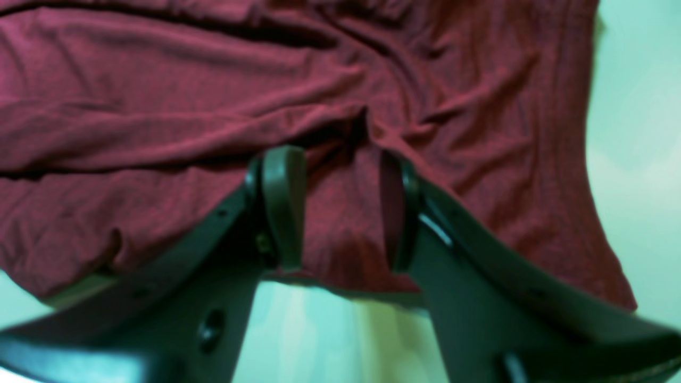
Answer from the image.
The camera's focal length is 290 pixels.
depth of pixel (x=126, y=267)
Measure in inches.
5.4 inches
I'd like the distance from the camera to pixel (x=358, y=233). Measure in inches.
5.8 inches
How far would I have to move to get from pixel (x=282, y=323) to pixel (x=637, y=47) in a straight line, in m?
0.253 metres
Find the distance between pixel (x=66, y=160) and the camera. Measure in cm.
16.1 centimetres
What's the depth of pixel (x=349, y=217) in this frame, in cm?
15.1 centimetres
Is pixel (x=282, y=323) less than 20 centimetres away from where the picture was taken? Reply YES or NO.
YES
